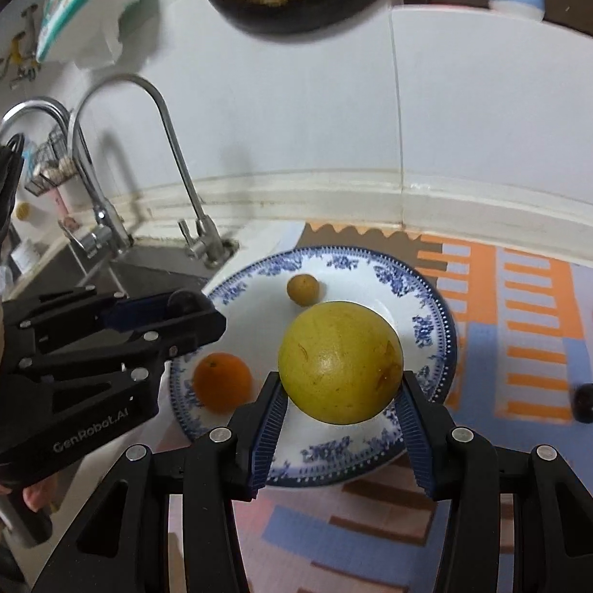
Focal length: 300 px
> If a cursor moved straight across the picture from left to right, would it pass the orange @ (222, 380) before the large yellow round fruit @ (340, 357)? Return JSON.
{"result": "yes"}
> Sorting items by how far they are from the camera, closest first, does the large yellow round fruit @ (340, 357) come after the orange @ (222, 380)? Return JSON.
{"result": "no"}
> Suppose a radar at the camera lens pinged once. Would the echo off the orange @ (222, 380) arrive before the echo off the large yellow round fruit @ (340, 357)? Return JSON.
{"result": "no"}
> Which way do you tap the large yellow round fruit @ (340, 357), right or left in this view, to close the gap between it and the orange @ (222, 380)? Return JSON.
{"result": "left"}
